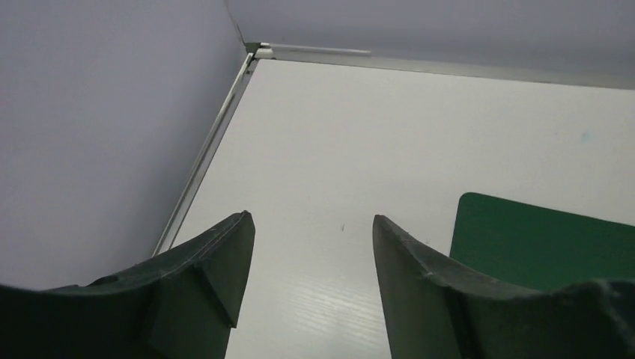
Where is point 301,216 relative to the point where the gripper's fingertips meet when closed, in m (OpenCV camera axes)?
(-0.019, 0.022, 0.229)

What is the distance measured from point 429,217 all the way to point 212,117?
0.349 meters

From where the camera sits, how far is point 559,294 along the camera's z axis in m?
0.039

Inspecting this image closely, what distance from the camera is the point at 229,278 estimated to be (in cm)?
12.4

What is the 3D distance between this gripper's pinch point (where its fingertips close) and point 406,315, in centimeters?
6.6

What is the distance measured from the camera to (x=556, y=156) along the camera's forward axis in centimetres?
36.2

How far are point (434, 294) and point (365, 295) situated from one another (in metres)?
0.272

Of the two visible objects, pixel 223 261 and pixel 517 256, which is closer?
pixel 223 261

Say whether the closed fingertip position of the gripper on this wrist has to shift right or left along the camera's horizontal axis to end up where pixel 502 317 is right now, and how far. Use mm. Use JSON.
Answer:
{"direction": "right", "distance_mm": 30}

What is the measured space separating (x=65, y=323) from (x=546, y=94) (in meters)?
0.495

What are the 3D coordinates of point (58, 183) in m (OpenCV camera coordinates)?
(-0.243, 0.000, 0.296)

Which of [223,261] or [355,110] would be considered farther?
[355,110]

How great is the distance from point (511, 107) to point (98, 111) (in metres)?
0.466

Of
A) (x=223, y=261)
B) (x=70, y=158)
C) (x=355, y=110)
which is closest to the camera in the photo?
(x=223, y=261)

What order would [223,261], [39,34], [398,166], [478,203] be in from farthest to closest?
[398,166]
[478,203]
[39,34]
[223,261]

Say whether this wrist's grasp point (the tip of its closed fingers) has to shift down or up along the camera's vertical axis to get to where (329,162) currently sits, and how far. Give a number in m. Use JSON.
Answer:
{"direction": "up", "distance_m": 0.042}

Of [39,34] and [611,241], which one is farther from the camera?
[611,241]

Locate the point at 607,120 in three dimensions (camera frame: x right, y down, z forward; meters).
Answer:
(0.332, -0.073, 0.373)

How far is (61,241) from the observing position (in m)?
0.307

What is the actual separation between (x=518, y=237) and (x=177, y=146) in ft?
1.393

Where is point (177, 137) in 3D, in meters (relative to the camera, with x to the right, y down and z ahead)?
(-0.194, -0.062, 0.436)

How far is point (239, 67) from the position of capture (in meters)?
0.545

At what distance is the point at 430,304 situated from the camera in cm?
7.3

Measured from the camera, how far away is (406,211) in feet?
1.183

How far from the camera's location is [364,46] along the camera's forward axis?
0.480 metres

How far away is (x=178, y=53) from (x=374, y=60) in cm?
26.7

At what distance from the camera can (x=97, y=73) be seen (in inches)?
12.33
